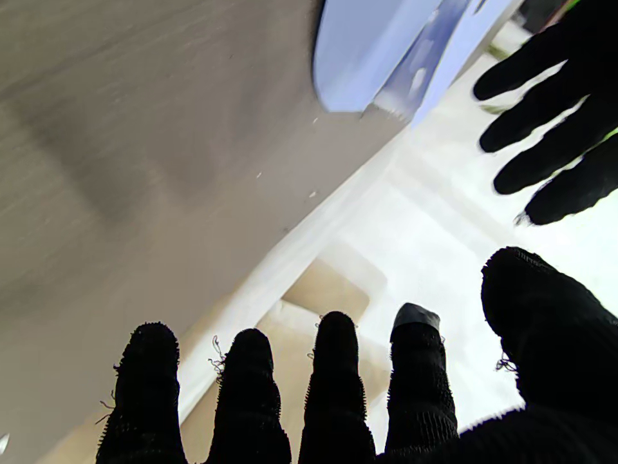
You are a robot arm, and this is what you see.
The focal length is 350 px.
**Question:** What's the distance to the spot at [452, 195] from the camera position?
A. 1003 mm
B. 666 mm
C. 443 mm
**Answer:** B.

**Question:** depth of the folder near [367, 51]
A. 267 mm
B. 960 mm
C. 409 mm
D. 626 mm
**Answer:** A.

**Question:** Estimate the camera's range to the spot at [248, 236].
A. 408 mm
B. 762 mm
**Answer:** A.

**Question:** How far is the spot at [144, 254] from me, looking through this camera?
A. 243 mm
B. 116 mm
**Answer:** A.

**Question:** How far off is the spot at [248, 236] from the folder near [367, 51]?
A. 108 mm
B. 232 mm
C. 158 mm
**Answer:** B.

